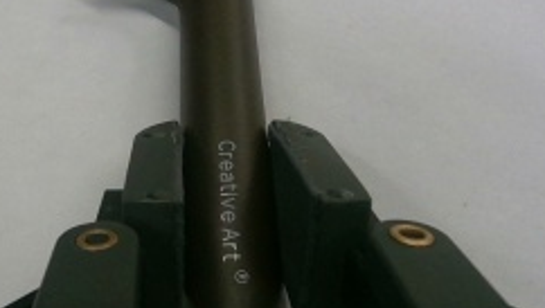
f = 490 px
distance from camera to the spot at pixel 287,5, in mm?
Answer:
Around 139 mm
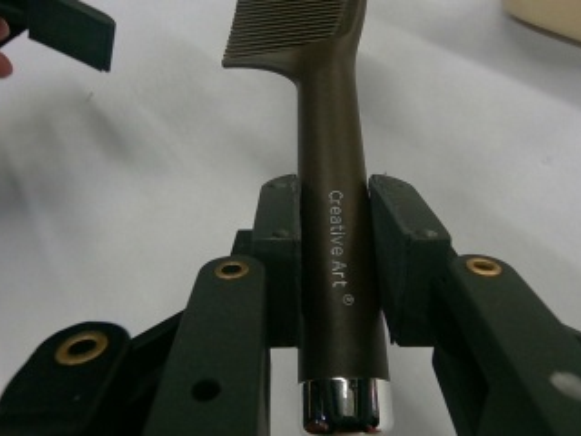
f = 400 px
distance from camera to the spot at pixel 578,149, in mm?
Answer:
Around 150 mm
